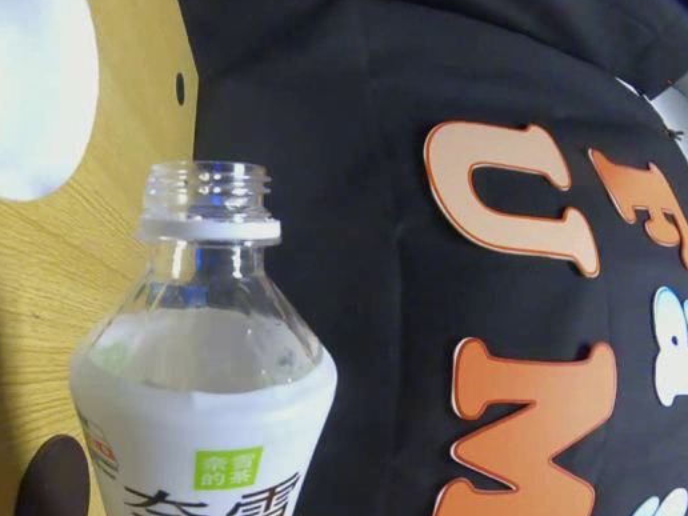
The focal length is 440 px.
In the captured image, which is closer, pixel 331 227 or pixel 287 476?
pixel 287 476

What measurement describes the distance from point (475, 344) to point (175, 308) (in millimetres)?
482

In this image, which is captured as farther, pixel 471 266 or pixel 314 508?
pixel 471 266

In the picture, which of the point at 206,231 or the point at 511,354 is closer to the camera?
the point at 206,231

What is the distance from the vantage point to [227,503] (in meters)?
0.065

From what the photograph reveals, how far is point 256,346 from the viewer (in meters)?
0.072

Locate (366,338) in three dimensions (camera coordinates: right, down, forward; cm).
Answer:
(2.8, 10.3, 48.8)

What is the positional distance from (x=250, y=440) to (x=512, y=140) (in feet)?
2.252

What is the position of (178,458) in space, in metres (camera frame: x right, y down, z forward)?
(-0.026, 0.038, 0.060)

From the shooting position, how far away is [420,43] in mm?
621

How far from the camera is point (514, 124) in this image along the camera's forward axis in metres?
0.628

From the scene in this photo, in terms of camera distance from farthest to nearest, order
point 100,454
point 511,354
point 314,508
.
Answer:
point 511,354, point 314,508, point 100,454

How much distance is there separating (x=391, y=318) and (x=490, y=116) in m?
0.409

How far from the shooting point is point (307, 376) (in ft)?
0.246

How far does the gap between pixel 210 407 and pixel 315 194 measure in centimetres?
49.7

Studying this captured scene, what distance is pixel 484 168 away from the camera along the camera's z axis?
1.936 ft

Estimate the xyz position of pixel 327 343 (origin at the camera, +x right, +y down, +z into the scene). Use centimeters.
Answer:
(-1.7, 11.0, 48.1)

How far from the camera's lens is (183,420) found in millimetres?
59

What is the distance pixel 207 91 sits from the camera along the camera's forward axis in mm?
558

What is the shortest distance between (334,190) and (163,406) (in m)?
0.505

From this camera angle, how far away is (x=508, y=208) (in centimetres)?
57.9

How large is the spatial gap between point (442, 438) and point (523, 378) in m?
0.140

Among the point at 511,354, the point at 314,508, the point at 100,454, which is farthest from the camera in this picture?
the point at 511,354
